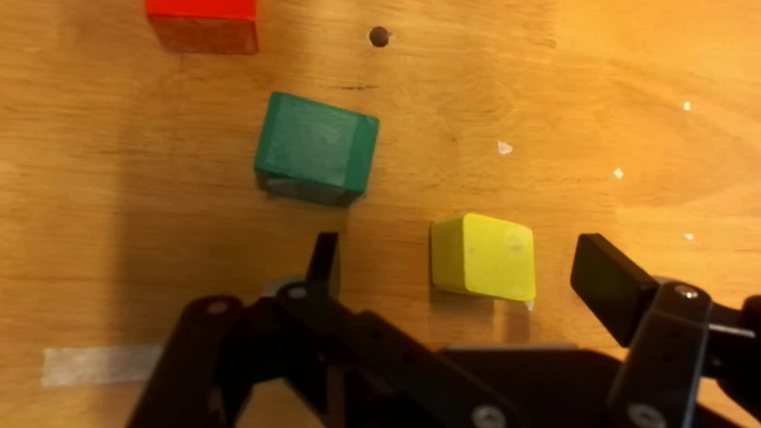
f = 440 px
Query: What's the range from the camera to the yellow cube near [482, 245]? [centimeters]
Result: About 16.4cm from the camera.
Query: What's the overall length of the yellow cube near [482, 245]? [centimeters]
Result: It's 4.2cm long.
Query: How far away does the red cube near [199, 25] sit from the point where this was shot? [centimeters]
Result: About 16.0cm.
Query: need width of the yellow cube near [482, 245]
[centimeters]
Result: My estimate is 2.9cm.
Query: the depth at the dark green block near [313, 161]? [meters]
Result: Its depth is about 0.145m.
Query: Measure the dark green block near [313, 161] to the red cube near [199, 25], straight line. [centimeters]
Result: 6.9cm
